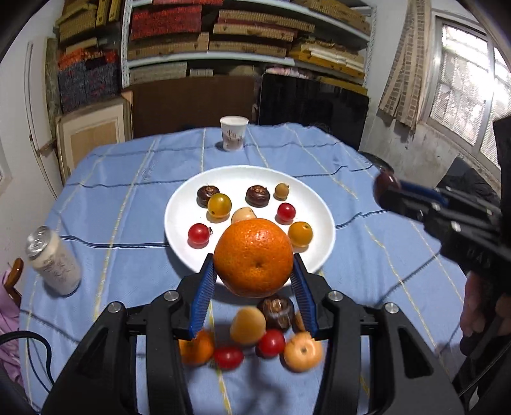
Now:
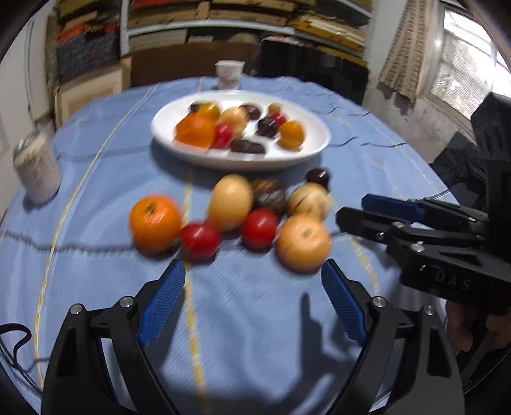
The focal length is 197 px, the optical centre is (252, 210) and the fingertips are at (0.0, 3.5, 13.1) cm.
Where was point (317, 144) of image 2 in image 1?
[324, 248]
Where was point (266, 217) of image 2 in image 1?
[276, 339]
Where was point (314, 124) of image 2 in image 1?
[321, 213]
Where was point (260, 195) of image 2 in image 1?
[271, 313]
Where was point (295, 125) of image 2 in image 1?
[303, 227]
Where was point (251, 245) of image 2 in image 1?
[265, 355]
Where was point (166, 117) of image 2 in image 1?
[176, 209]
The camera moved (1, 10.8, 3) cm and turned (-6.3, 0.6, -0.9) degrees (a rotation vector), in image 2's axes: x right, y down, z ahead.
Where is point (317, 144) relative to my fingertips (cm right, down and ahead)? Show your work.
In image 1: (324, 248)
Lens distortion: too large to triangulate
Depth ≈ 24.9 cm
Right of the camera ≈ 9.0 cm
Down from the camera ≈ -9.1 cm
From the fingertips = (right, down, depth) - fingertips = (9.0, -9.1, 24.9) - (0.0, 3.5, 13.1) = (9.0, -12.6, 11.8) cm
Would the fingertips close on that exact spot? no
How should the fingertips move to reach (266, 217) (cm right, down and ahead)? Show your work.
In image 1: (276, 339)
Lens distortion: too large to triangulate
Depth ≈ 15.4 cm
Right of the camera = (x - centre x) × depth / focal length = (266 - 252) × 15.4 / 197 = 1.1 cm
Down from the camera = (y - centre y) × depth / focal length = (217 - 210) × 15.4 / 197 = 0.5 cm
From the fingertips = (right, down, depth) - fingertips = (1.1, 0.5, 15.4) - (0.0, 3.5, 13.1) = (1.1, -3.0, 2.3) cm
Would the fingertips close on that exact spot? no
